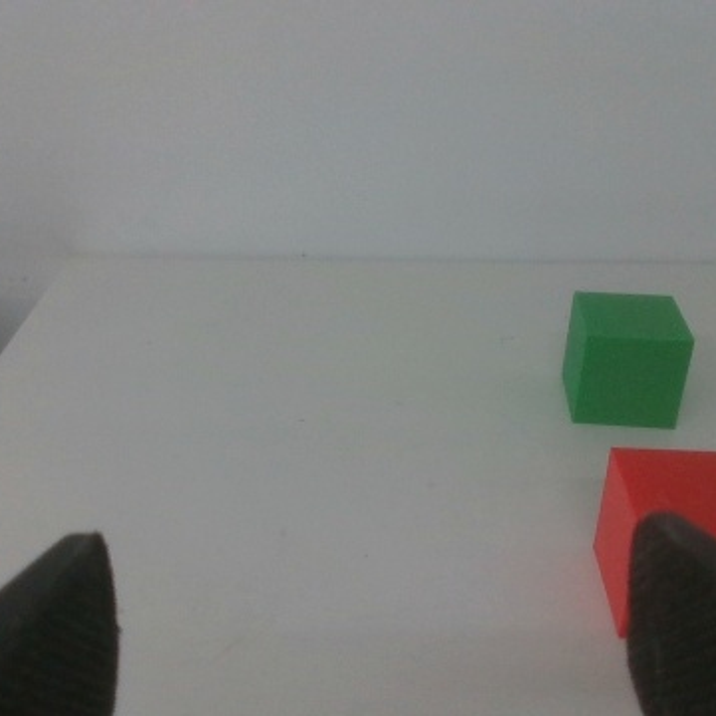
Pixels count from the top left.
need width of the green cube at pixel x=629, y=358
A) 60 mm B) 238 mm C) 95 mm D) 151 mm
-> A)
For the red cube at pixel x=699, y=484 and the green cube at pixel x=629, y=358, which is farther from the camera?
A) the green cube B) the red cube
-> A)
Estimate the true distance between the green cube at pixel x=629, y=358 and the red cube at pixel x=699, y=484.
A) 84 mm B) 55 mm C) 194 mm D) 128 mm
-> D)
